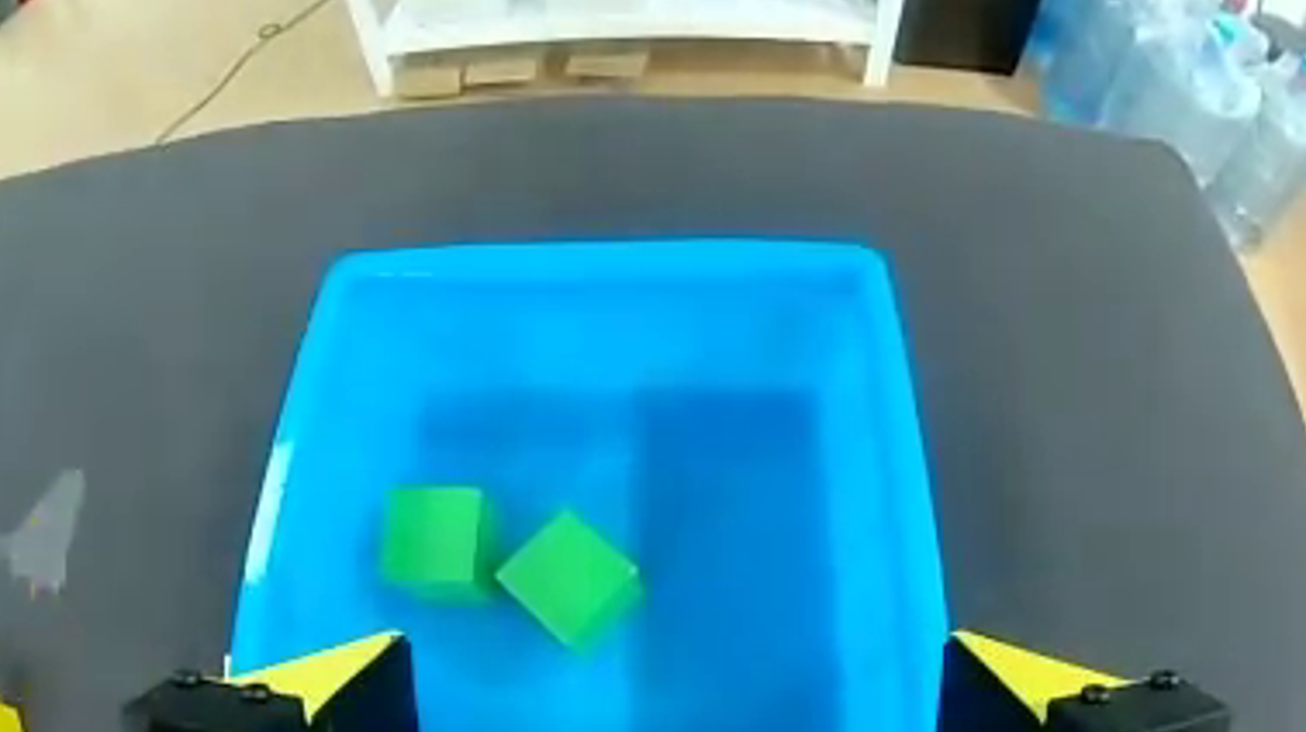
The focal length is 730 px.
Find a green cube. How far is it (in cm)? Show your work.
Location: (578, 585)
Endpoints: (532, 538), (612, 619)
Size in pixels = sqrt((612 - 532)^2 + (619 - 538)^2) = 114 px
True size ≈ 3.2 cm
Depth = focal length * true size / size in pixels = 730 * 3.2 / 114 = 20.5 cm
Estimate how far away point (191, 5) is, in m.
1.797
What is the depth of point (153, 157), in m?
0.346
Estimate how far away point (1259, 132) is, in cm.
100.8
